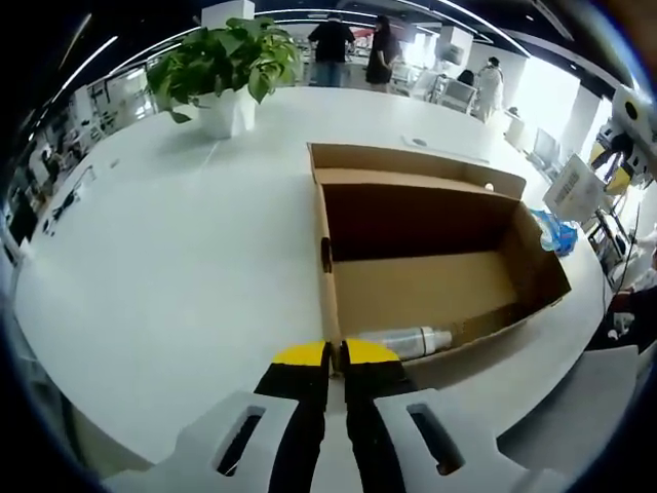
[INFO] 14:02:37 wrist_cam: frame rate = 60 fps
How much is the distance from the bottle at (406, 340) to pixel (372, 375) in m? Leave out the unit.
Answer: 0.107
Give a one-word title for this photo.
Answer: Gripper
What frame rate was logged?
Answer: The logged frame rate was 60 fps.
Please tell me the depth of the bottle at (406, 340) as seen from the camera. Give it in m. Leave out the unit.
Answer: 0.165
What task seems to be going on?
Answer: Gripping a cardboard box's edge
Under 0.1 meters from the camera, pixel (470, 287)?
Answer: no
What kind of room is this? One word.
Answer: Office
